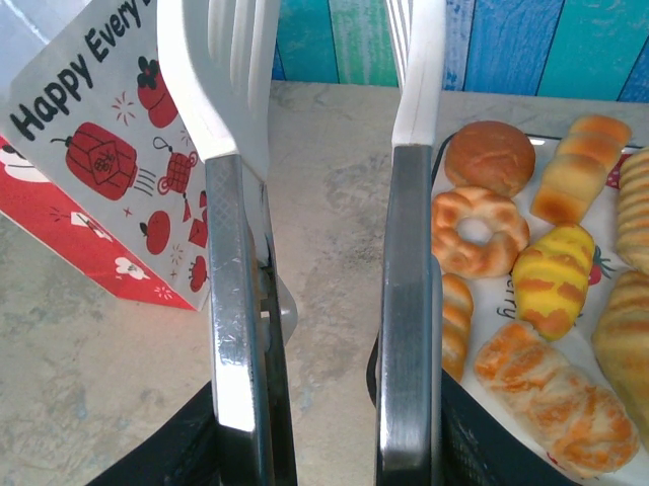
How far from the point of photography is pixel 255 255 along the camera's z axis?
0.073 meters

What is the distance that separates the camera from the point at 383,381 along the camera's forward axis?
0.063 metres

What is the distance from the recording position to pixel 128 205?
0.290 meters

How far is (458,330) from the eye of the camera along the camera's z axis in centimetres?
33.0

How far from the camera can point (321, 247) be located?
44.3 centimetres

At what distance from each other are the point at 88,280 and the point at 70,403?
14.5 centimetres

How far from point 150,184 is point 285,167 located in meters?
0.241

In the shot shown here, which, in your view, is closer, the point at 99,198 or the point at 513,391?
the point at 99,198

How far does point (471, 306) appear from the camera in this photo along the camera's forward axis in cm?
35.1

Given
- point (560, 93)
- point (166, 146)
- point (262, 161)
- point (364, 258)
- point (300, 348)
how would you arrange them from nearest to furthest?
point (262, 161) < point (166, 146) < point (300, 348) < point (364, 258) < point (560, 93)

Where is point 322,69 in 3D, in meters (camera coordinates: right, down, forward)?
(-0.003, -0.268, 0.620)

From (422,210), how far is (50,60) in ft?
0.796

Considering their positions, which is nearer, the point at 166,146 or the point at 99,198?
the point at 99,198

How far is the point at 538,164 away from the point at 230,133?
0.460 meters

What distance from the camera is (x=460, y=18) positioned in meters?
0.494

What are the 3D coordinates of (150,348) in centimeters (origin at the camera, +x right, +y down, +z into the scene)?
(-18.0, 11.2, 40.9)

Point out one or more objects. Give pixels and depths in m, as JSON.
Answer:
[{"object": "doughnut", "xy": [479, 233], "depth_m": 0.408}, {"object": "tray", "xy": [499, 300], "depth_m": 0.369}, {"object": "round bun", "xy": [489, 156], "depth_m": 0.412}, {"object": "yellow roll", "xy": [553, 278], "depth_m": 0.333}]

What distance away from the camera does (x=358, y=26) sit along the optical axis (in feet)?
1.794
